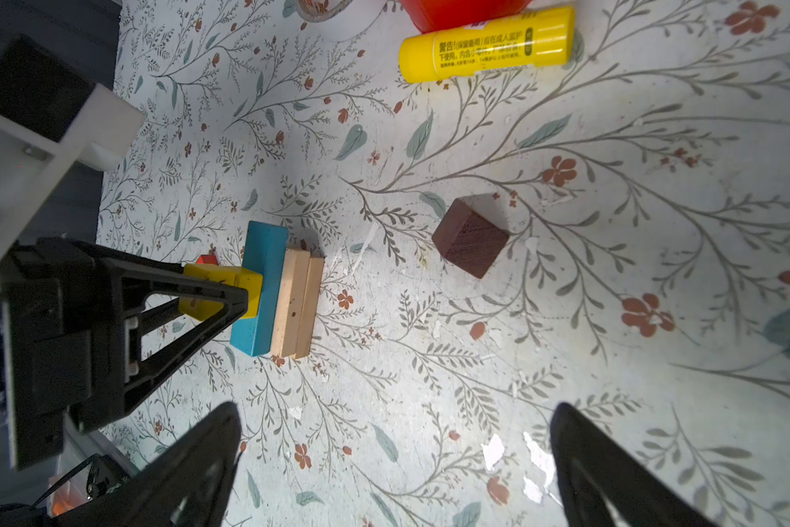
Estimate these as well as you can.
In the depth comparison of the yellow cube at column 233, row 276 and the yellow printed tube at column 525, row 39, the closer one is the yellow printed tube.
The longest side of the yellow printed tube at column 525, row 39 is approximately 9.7 centimetres.
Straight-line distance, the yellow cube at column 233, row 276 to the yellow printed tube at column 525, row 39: 21.3 centimetres.
